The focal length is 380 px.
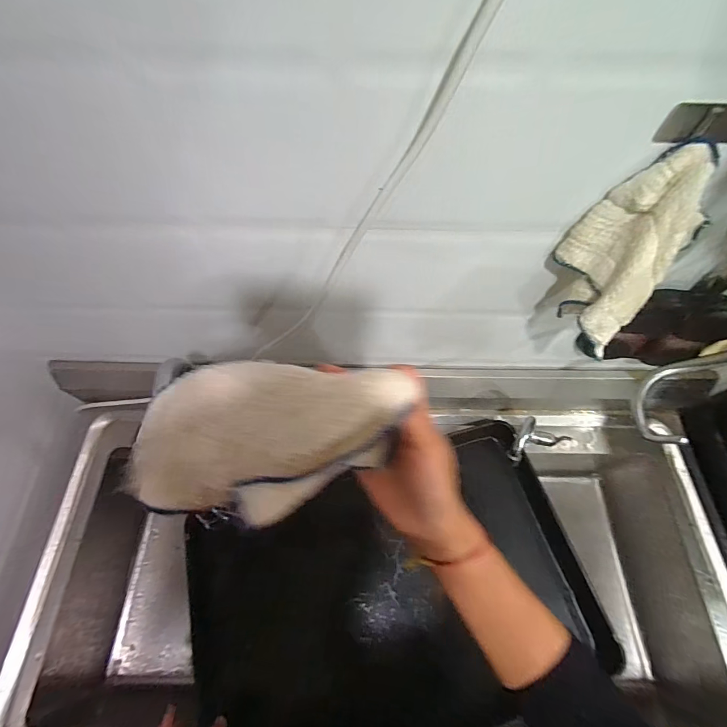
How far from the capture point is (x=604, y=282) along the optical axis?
0.39 meters

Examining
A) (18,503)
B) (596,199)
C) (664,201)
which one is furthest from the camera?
(18,503)

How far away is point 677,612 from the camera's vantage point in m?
0.67

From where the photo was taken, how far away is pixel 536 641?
280 millimetres

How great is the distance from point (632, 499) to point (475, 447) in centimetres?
38.3

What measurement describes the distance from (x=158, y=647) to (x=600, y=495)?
1009 millimetres

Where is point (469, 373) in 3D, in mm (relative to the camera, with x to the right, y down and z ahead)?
(192, 19, 680)

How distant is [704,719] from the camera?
582 mm

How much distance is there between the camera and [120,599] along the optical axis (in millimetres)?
771

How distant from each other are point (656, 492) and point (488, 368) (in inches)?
16.60

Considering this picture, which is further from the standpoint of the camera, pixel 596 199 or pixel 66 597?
pixel 66 597

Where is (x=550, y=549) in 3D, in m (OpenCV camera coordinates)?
(0.323, 0.321, 0.648)

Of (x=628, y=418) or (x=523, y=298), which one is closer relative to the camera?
(x=523, y=298)

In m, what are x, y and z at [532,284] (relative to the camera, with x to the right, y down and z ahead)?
(0.219, -0.103, 0.487)

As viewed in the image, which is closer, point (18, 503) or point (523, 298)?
point (523, 298)

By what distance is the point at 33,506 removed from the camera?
738mm

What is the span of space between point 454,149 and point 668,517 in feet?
2.51

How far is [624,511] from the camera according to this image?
2.715 feet

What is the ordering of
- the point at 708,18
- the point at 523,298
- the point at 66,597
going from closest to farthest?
the point at 708,18
the point at 523,298
the point at 66,597

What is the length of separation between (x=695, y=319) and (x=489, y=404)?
34.7 cm

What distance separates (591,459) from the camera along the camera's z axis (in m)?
0.91

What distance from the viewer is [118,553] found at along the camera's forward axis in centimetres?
77.9

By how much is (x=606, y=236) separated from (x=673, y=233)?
0.06m
